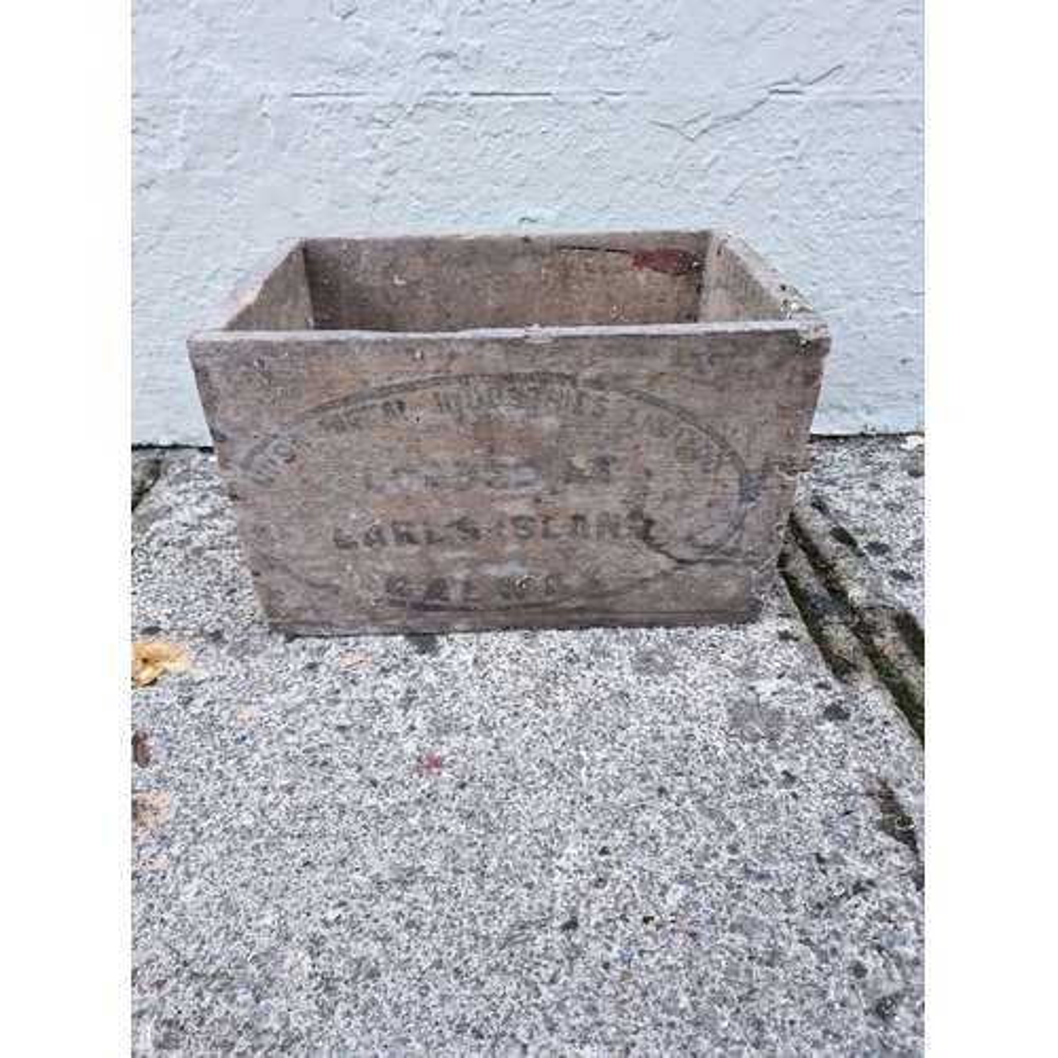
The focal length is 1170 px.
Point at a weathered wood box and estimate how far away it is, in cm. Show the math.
Pixel: (513, 426)
Edge pixels: (214, 439), (811, 420)
Apparent size = sqrt((811 - 214)^2 + (439 - 420)^2) = 597 px
Real size ≈ 44.0 cm
Distance from the camera = focal length * real size / apparent size = 1170 * 44.0 / 597 = 86.2 cm
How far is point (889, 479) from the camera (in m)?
1.14
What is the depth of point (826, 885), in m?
0.73
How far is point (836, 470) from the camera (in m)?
1.16
